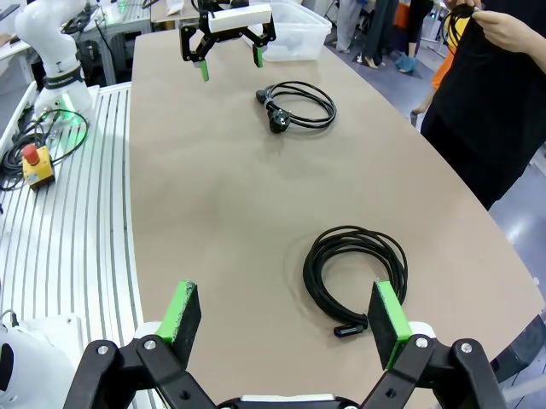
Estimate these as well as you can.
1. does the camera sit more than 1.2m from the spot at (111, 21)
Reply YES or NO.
YES
